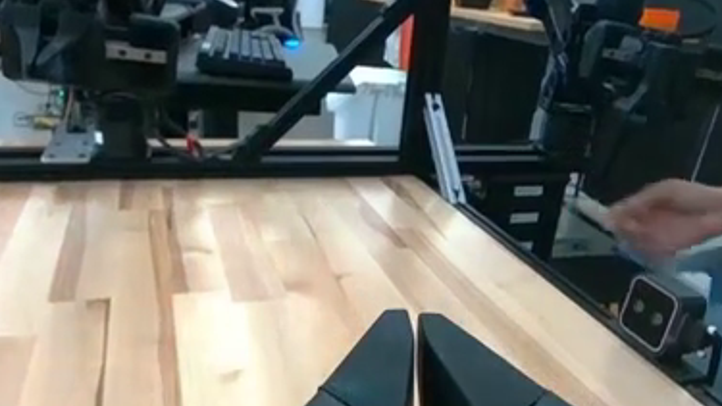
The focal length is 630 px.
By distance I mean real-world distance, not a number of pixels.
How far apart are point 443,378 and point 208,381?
34.2cm

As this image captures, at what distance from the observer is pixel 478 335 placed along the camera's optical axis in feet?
1.550

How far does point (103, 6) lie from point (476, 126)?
368.9cm

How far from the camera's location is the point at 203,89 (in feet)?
3.742

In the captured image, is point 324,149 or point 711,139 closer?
point 324,149

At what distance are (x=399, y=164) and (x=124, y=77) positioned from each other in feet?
1.411

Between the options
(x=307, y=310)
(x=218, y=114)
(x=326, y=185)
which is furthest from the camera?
(x=218, y=114)

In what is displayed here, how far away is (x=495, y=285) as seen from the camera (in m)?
0.559

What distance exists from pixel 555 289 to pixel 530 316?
2.67 inches

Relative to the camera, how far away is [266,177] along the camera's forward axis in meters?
0.798

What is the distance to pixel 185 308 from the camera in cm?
47.8

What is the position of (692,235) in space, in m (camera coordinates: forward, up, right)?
(0.603, -0.032, 0.321)

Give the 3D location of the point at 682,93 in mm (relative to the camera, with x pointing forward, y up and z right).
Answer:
(763, 133, 391)

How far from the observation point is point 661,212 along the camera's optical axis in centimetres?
61.3

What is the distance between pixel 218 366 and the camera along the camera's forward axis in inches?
16.15

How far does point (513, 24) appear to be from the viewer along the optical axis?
318.6 centimetres

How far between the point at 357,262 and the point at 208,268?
13.4 cm

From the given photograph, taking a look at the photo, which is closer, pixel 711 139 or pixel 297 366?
pixel 297 366

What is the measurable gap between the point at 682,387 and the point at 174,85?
1.512ft

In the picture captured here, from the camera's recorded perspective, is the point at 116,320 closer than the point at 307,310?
Yes

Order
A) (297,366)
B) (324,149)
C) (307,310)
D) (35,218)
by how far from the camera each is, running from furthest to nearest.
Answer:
1. (324,149)
2. (35,218)
3. (307,310)
4. (297,366)

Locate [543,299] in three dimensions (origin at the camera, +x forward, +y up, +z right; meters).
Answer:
(0.544, -0.085, 0.160)

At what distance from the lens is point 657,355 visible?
0.453m
